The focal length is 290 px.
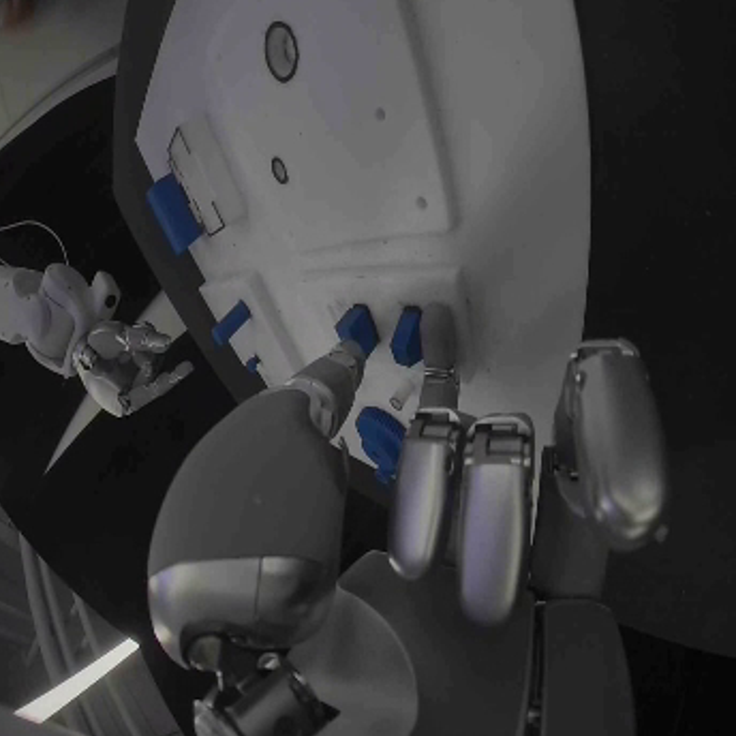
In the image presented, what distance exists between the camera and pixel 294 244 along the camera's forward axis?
0.561 feet

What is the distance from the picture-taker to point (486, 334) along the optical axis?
13.1 cm

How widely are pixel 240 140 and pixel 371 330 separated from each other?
128mm

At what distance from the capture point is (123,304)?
1042mm

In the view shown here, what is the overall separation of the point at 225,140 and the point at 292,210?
3.00 inches

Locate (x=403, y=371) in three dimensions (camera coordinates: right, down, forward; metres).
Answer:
(0.023, 0.002, 0.191)

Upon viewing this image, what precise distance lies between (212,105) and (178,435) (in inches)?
46.63

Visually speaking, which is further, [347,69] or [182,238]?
[182,238]

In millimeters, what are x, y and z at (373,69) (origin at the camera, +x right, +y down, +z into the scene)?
(1, -84, 83)

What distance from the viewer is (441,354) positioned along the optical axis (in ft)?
0.41

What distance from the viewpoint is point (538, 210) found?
8.6 centimetres

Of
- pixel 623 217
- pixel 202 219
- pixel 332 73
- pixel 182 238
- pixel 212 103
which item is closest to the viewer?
pixel 623 217

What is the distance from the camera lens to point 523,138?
0.08 meters

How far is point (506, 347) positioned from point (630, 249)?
0.216ft

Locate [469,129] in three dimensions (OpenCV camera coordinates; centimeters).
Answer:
(3.4, -6.6, 8.5)

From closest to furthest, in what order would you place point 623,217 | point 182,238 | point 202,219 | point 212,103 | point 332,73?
point 623,217 → point 332,73 → point 212,103 → point 202,219 → point 182,238

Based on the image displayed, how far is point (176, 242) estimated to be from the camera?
0.786 feet

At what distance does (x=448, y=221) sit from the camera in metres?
0.10

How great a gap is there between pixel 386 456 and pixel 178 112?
289 mm

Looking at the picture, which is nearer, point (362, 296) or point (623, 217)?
point (623, 217)

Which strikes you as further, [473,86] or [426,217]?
[426,217]

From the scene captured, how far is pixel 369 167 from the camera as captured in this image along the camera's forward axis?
109mm

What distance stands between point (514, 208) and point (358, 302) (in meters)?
0.09
